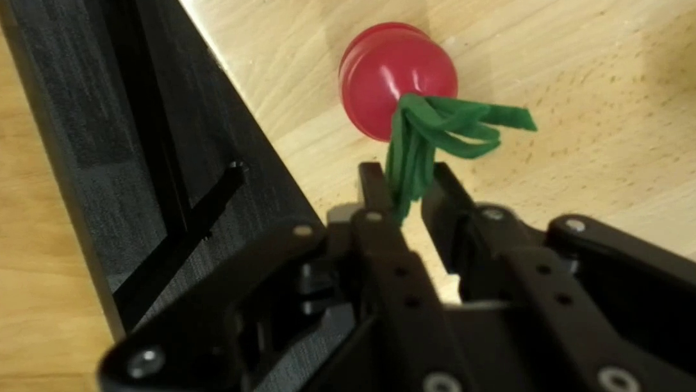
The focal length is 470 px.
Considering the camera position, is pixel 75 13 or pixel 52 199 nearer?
pixel 52 199

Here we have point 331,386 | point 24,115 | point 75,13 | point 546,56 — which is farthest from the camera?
point 75,13

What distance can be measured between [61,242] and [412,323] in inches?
18.25

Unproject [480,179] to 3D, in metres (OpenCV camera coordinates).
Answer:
(0.072, -0.009, 0.258)

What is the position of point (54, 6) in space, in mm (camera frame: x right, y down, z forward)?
(-619, -399, 962)

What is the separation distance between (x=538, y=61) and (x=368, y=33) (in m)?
0.087

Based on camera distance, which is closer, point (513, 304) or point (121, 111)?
point (513, 304)

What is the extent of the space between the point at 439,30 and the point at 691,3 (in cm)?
11.4

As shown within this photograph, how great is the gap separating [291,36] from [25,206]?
35.1 cm

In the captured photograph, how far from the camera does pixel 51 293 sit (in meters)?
0.465

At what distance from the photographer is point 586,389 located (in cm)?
7.0

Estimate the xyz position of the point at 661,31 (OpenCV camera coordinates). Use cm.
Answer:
(14.8, -7.8, 22.7)

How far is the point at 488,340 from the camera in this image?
0.087 meters

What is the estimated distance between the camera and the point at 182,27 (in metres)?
0.977

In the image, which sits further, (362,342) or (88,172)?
(88,172)

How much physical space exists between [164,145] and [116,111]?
0.282 m

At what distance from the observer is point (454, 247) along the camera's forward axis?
5.30 inches

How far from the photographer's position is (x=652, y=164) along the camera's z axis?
0.247m

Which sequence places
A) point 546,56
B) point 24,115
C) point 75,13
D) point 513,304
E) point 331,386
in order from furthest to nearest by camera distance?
point 75,13
point 24,115
point 546,56
point 513,304
point 331,386

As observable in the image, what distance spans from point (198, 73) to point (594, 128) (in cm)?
91.7

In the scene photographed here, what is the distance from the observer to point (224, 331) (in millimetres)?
85

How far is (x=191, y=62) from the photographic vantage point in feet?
3.280

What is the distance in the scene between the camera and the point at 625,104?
23.9cm
